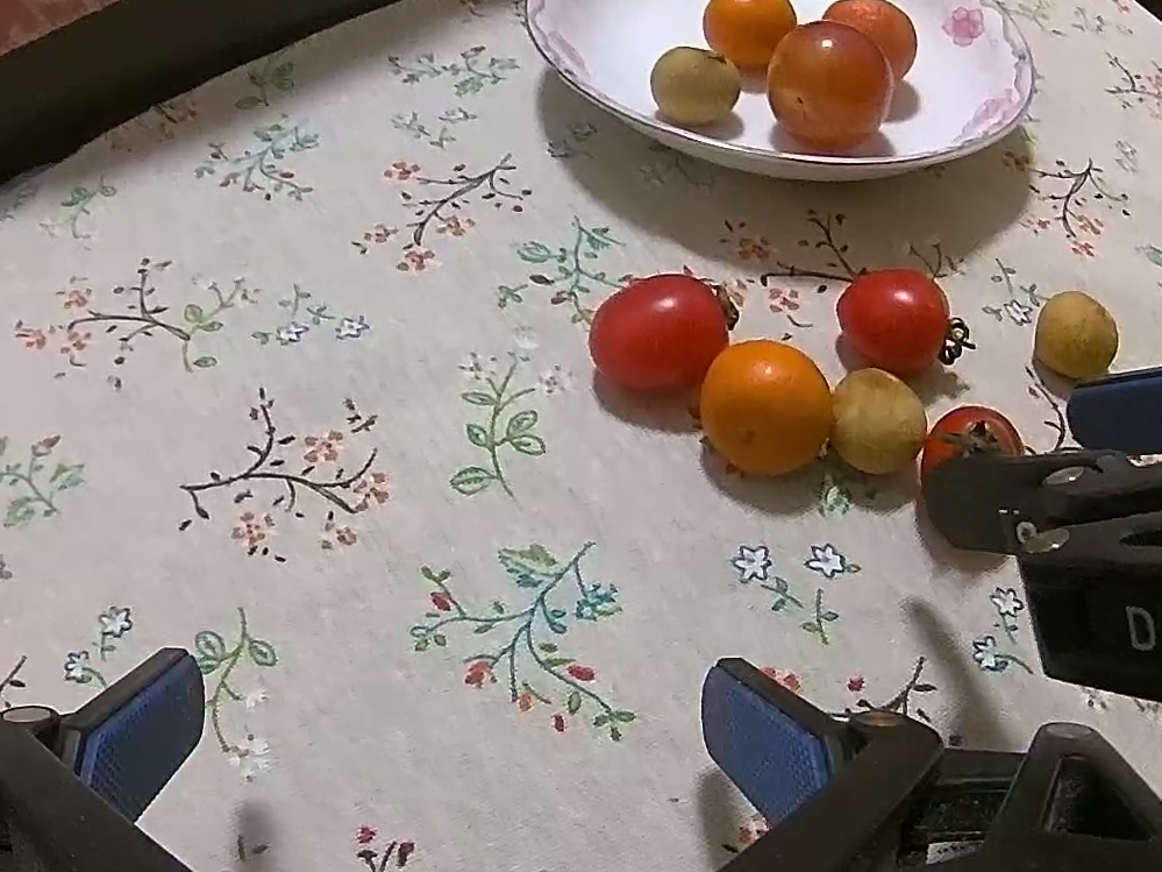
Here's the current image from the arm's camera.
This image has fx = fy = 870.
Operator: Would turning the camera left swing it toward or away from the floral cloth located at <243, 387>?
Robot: toward
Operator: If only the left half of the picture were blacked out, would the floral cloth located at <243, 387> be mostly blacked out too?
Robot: yes
